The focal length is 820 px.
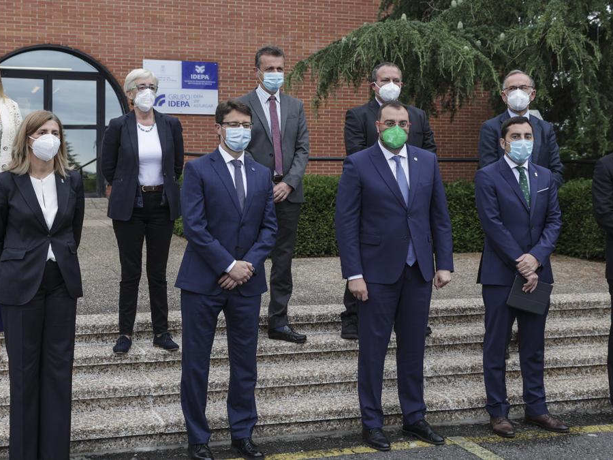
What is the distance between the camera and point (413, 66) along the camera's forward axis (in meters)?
10.2

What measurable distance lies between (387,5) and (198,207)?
10.4 m

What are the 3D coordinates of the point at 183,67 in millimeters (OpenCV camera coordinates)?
(-2217, -2927, 14824)

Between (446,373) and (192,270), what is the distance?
7.15 feet

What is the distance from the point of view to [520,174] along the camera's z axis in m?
5.14

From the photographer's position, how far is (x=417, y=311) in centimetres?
485

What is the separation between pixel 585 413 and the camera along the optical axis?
5490mm

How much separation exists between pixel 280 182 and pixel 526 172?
1.71 meters

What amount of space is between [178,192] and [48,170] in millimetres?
1451

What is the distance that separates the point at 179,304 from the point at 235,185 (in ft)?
8.49

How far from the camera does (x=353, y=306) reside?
6.05 meters

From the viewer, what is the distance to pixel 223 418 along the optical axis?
491 centimetres

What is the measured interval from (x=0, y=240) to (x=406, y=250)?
222 centimetres

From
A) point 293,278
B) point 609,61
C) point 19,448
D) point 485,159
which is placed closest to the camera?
point 19,448

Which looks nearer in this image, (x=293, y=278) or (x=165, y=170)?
(x=165, y=170)

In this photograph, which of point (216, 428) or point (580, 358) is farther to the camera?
point (580, 358)

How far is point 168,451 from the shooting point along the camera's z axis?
15.3 feet

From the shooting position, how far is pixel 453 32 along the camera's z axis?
1033cm

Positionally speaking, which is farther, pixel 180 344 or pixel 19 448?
pixel 180 344

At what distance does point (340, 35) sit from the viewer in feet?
50.9

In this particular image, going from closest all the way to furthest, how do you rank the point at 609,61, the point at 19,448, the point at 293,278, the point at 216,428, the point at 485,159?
the point at 19,448 < the point at 216,428 < the point at 485,159 < the point at 293,278 < the point at 609,61

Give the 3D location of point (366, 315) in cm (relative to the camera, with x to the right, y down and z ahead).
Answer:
(36, 51, 485)

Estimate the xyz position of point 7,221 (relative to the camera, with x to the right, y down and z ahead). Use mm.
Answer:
(-1509, -41, 4182)
